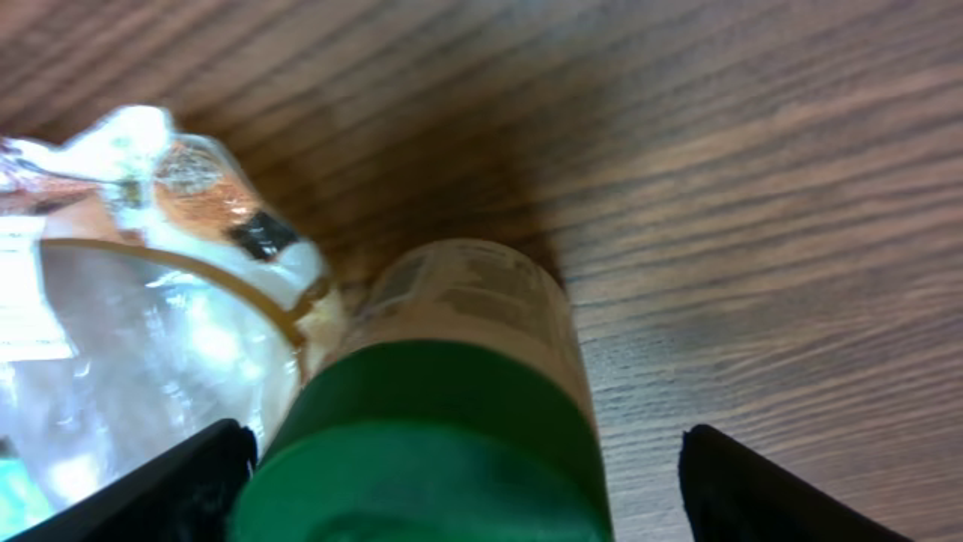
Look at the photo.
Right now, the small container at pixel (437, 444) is 2.9 cm from the gripper tips.
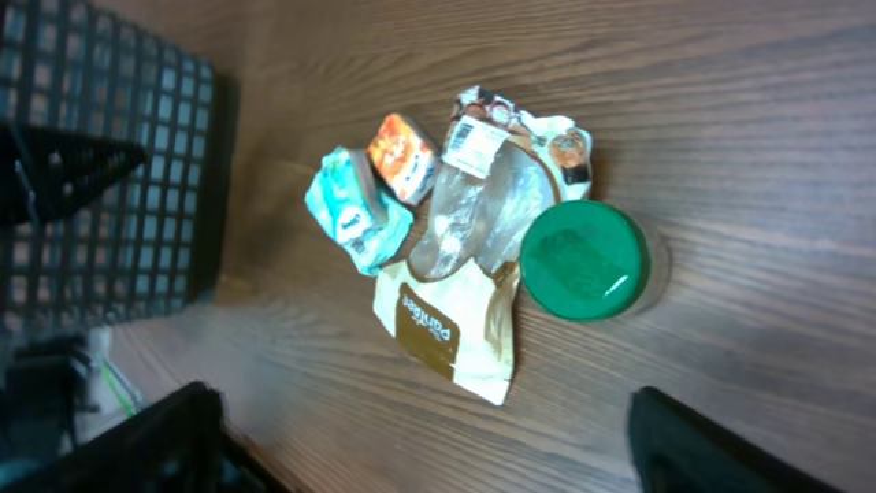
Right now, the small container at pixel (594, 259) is 16.2 cm from the gripper tips.
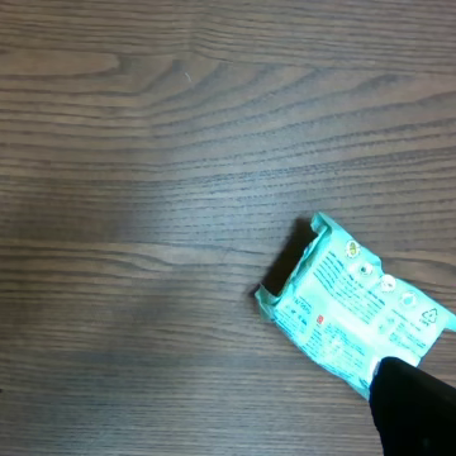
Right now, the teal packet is 19.2 cm from the gripper tips.
